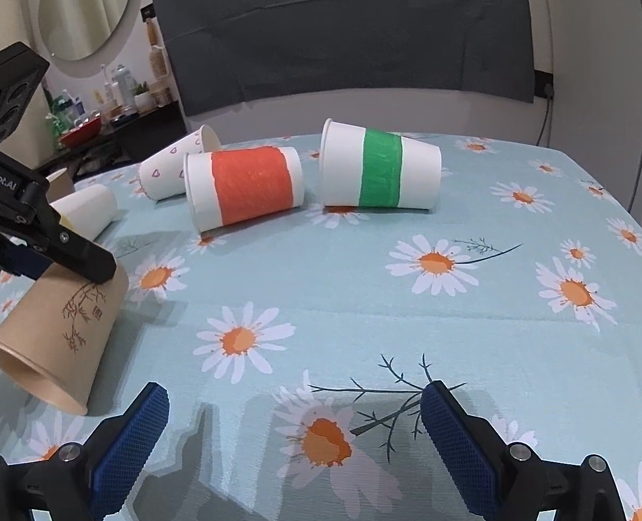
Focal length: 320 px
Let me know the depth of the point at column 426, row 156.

22.3cm

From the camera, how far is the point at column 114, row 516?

8.5cm

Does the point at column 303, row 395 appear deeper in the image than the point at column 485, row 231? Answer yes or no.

No

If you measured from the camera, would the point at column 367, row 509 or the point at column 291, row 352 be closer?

The point at column 367, row 509

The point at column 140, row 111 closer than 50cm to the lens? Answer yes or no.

No

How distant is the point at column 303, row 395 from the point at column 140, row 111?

116.7cm

